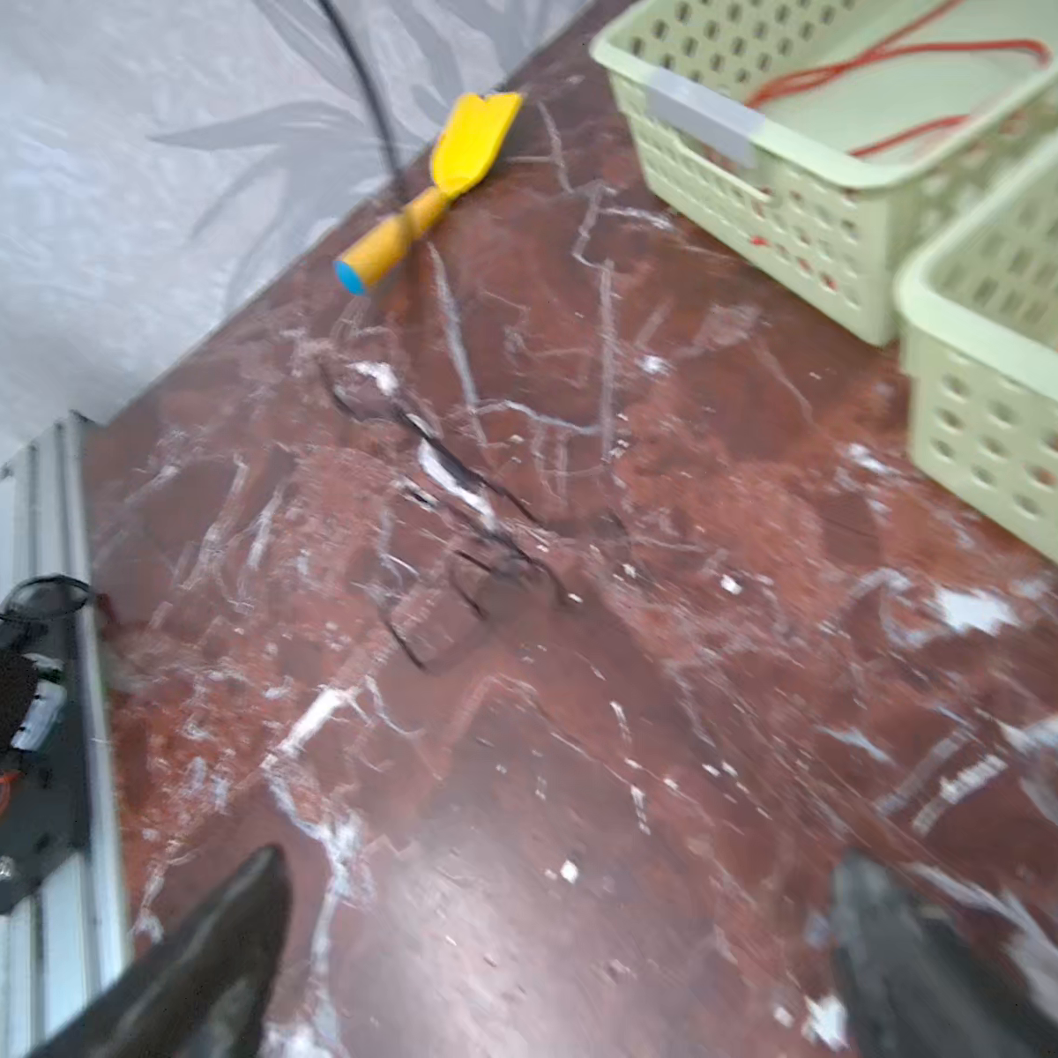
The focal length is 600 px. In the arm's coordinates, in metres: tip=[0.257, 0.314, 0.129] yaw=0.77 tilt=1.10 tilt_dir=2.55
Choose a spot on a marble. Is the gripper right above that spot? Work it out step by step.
Marble: pixel (452, 549)
Going straight down, the gripper lands at: (694, 917)
Error right in the image ≈ -0.098 m
Error up in the image ≈ 0.150 m
Image right, in the arm's axes = (cos(yaw), sin(yaw)) = (cos(0.77), sin(0.77)) = (0.718, 0.696)
Image up, in the arm's axes = (-sin(yaw), cos(yaw)) = (-0.696, 0.718)
Move = error right × image right + error up × image up = -0.098 × (0.718, 0.696) + 0.150 × (-0.696, 0.718) = (-0.175, 0.039) m
Goal = tip + move = (0.257, 0.314) + (-0.175, 0.039) = (0.082, 0.353) m
Length of the move = √((-0.175)² + 0.039²) = 0.179 m
Lined up (within 0.02 m)? 0.179 ≥ 0.02, so no
